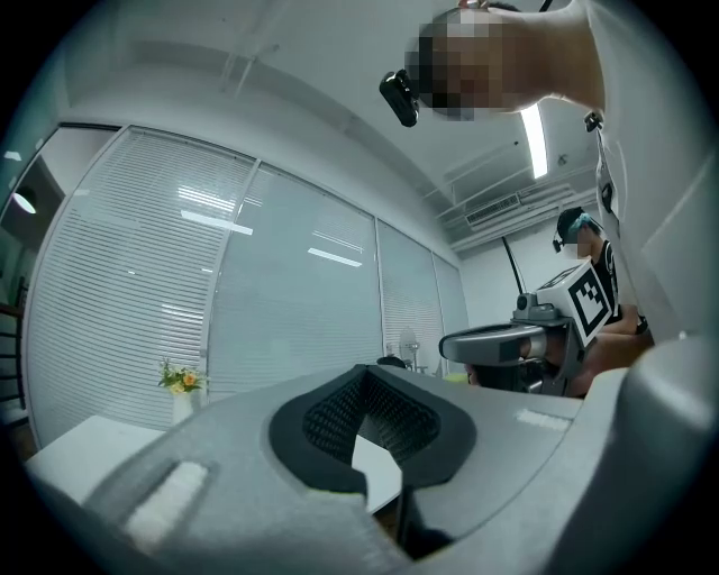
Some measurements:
the surface at (272,313) camera depth - 81.9 cm.
true distance the surface at (458,237) to the surface at (319,134) - 282.5 cm.
larger camera distance the surface at (319,134) or the surface at (358,327) - The surface at (319,134).
the surface at (312,228) range from camera - 110.8 cm.
camera range to the surface at (291,175) - 108.2 cm.
